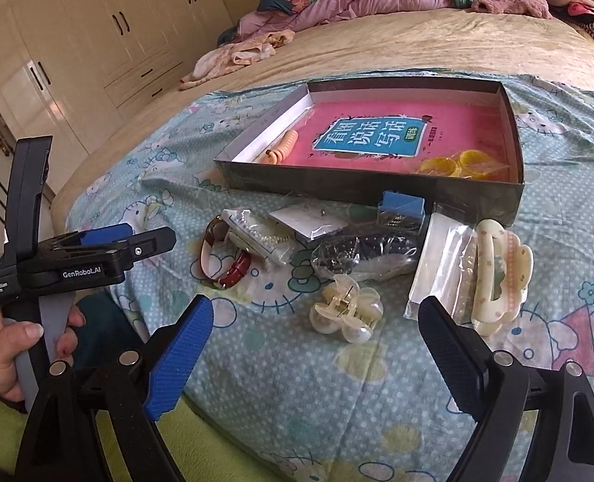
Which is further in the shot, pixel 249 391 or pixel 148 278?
pixel 148 278

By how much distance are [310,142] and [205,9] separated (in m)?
2.837

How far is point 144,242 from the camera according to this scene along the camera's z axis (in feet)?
0.592

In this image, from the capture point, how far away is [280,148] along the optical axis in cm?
31.0

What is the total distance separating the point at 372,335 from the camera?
173 millimetres

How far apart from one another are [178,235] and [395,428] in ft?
0.918

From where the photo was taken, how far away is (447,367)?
0.264 ft

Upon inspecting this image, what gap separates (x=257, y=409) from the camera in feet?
0.571

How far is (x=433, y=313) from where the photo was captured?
0.096 metres

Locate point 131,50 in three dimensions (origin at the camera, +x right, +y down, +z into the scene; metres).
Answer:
(-1.363, -1.484, 1.590)

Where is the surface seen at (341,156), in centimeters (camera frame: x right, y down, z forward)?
(4.7, -9.0, 28.9)

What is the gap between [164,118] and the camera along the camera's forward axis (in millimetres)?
758

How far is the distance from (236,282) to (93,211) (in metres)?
0.442

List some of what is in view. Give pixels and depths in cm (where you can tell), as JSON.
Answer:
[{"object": "white earring card", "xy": [309, 221], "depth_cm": 22.8}, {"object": "small blue box", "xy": [401, 207], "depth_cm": 17.6}, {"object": "large cream hair clip", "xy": [503, 271], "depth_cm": 14.1}, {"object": "shallow cardboard box", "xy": [364, 191], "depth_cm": 22.1}, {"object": "pink book", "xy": [457, 124], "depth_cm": 26.8}, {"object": "orange coiled hair tie", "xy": [284, 147]}]

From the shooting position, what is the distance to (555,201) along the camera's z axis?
0.162 m

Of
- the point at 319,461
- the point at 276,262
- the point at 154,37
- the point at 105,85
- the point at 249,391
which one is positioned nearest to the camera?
the point at 319,461

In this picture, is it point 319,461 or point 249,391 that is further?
point 249,391
